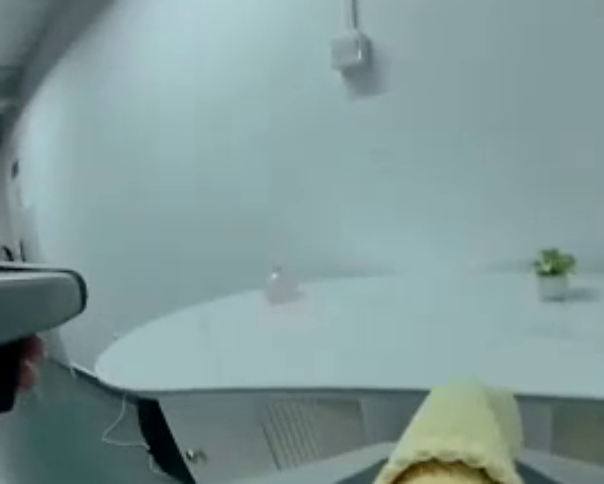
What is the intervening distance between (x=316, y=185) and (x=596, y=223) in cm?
70.7

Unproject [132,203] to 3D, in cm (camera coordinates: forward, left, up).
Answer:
(158.7, 74.5, 17.1)

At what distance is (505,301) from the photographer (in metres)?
0.50

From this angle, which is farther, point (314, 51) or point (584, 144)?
point (314, 51)

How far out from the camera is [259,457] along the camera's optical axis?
53.0 centimetres

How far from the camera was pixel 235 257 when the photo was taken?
1207mm

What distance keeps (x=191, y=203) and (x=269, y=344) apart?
893mm

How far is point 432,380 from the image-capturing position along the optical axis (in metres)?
0.31

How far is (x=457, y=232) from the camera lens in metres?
0.73

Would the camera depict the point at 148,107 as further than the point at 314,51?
Yes

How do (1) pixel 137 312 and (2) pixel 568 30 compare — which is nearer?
(2) pixel 568 30

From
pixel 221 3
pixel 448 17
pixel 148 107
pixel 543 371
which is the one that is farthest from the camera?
pixel 148 107

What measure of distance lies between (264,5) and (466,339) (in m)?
1.10

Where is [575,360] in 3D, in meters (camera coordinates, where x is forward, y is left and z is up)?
(0.261, -0.272, -0.123)

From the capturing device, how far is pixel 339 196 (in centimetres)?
91.7

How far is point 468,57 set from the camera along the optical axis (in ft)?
2.17

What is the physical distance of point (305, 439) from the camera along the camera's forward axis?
21.62 inches

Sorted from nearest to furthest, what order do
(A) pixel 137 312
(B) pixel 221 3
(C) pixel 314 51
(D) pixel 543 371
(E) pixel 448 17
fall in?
(D) pixel 543 371 < (E) pixel 448 17 < (C) pixel 314 51 < (B) pixel 221 3 < (A) pixel 137 312

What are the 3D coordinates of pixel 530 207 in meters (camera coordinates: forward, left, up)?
(0.619, -0.473, 0.085)

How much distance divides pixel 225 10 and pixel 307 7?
1.150 feet

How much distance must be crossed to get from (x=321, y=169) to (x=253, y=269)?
0.41m

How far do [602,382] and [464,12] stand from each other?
804 millimetres

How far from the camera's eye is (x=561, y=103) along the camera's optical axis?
54.9 centimetres
